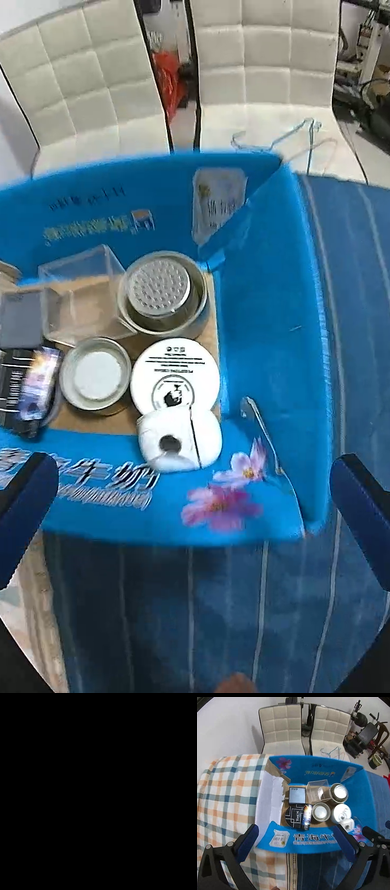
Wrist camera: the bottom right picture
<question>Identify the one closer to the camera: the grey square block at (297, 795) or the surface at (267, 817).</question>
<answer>the surface at (267, 817)</answer>
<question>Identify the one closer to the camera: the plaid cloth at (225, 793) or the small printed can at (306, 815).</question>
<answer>the small printed can</answer>
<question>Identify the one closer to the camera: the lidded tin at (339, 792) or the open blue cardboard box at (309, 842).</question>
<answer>the open blue cardboard box</answer>
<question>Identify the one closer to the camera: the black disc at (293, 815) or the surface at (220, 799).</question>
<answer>the black disc at (293, 815)</answer>
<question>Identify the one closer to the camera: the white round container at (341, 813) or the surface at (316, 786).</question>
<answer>the white round container at (341, 813)</answer>
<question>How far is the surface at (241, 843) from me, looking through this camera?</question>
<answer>69 millimetres</answer>
